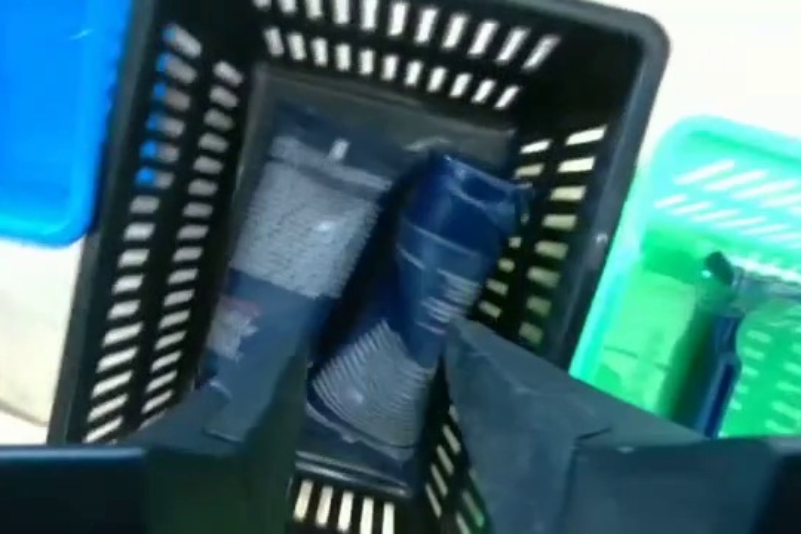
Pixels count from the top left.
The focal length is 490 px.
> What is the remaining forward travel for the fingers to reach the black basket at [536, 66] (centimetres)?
Roughly 3.4 cm.
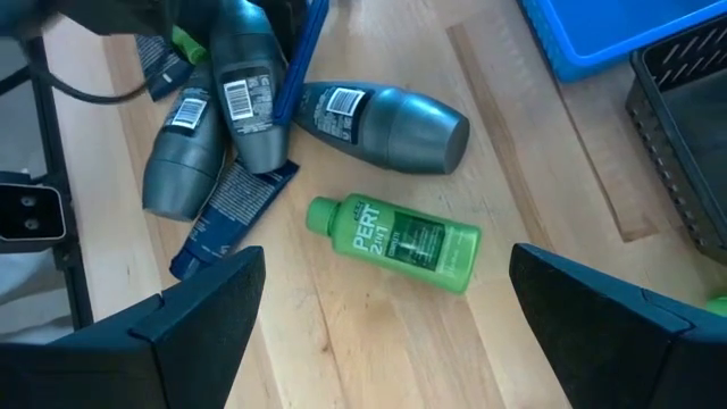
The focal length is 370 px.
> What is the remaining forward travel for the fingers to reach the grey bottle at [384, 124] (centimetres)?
Roughly 10.1 cm.
